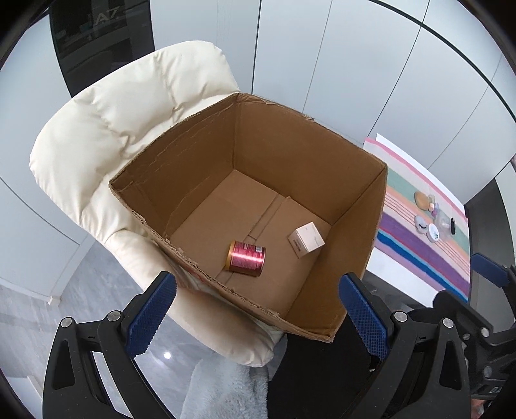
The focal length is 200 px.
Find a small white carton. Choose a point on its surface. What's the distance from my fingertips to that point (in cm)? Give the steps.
Where the fingertips would meet: pixel (256, 269), depth ≈ 13.1 cm
Small white carton: pixel (306, 240), depth ≈ 36.4 cm
Forward = object depth - fingertip depth = 36.4 - 13.1 = 23.3 cm
Right of the fingertips ≈ 9.5 cm
Down from the fingertips ≈ 0.7 cm
Straight-line distance = √(forward² + right² + down²) = √(23.3² + 9.5² + 0.7²) = 25.2 cm
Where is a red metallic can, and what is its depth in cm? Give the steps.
Pixel: (247, 258)
Opposite edges: (227, 255), (264, 263)
Span in the image = √((264 - 227)² + (263 - 255)²) = 38 px
Actual span ≈ 6.5 cm
Depth = focal length × actual span / span in the image = 200 × 6.5 / 38 = 34.2 cm
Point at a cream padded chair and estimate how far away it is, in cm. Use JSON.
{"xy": [106, 129], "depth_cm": 26.7}
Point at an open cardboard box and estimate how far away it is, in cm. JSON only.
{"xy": [181, 154], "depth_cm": 30.3}
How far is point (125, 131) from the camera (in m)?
0.305
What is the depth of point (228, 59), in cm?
87.8
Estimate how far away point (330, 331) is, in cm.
15.2
